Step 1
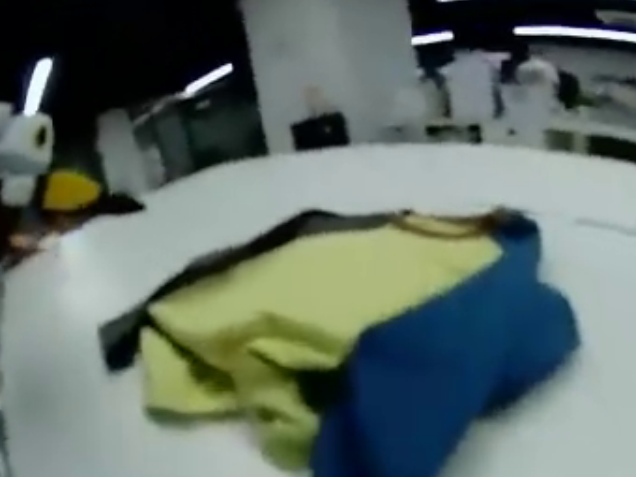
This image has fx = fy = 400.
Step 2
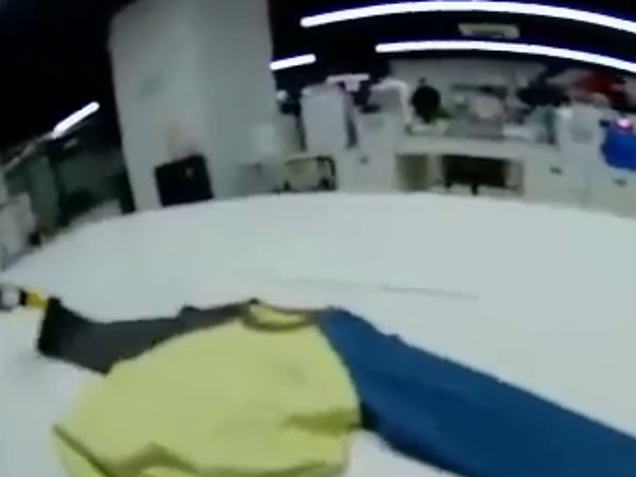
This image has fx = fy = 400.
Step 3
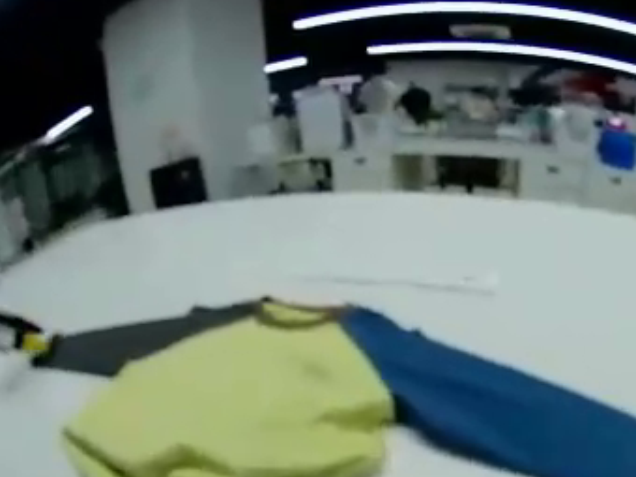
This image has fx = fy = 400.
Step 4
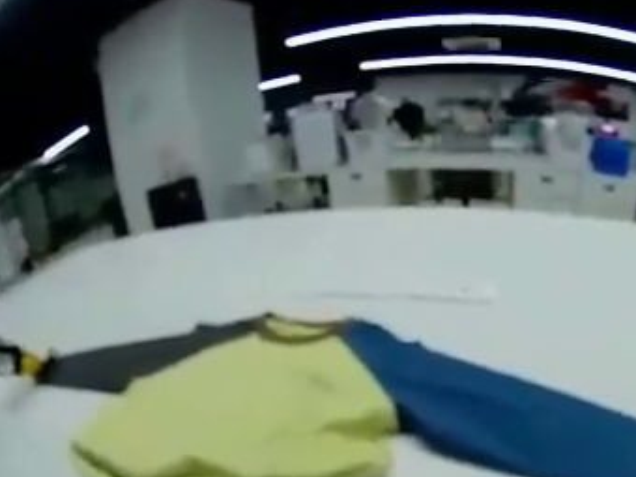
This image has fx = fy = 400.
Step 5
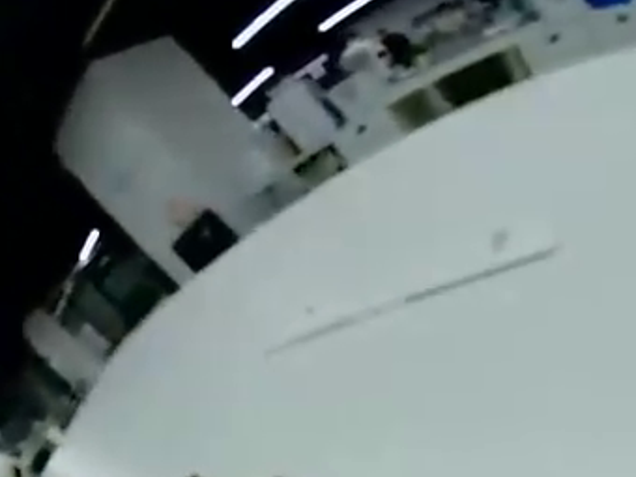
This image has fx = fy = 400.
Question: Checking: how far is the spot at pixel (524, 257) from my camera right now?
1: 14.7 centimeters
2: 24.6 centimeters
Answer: 2

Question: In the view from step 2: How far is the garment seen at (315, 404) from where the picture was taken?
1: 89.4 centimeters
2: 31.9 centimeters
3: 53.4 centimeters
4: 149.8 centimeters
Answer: 2

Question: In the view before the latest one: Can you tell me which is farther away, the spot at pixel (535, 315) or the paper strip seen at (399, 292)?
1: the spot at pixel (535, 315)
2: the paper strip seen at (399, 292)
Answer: 2

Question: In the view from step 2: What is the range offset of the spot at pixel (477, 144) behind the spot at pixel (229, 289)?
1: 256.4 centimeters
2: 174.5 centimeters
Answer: 2

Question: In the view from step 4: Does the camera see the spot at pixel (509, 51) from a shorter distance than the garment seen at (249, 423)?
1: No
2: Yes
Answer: 1

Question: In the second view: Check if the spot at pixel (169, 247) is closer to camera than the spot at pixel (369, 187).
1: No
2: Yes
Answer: 2

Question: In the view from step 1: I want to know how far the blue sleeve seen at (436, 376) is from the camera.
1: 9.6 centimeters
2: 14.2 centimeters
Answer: 2

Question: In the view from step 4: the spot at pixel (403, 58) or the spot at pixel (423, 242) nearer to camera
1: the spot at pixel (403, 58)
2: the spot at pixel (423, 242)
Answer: 2

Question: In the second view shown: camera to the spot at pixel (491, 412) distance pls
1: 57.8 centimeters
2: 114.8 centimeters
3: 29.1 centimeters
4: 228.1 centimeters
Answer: 3

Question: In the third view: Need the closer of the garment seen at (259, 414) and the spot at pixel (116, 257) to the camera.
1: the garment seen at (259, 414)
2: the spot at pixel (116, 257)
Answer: 1

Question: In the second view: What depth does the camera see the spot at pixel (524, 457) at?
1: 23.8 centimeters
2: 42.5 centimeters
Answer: 1

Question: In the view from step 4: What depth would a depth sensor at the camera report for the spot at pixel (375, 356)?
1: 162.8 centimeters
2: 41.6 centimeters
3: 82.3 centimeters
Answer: 2

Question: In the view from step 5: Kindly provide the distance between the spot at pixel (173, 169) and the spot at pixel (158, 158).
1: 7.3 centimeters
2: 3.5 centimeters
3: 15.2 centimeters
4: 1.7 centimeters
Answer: 3

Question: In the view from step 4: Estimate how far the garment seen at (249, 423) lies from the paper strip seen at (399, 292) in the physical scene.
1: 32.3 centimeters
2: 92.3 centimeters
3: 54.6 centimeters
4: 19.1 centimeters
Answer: 1

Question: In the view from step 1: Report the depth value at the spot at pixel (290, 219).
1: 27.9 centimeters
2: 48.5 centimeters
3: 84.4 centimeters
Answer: 2

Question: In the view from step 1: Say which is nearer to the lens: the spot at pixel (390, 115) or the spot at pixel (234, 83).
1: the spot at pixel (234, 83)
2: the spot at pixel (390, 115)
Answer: 2

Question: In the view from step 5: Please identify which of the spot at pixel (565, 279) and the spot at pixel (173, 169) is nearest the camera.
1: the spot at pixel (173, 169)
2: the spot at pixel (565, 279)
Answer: 2

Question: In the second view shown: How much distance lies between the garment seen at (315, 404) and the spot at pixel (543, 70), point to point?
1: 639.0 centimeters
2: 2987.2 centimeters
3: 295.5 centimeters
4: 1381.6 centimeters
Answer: 1

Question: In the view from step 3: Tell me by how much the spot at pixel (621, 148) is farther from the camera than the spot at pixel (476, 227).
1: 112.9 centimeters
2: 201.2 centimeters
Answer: 1

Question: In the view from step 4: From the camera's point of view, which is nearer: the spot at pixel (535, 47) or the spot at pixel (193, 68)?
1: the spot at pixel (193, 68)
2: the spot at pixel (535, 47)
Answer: 1

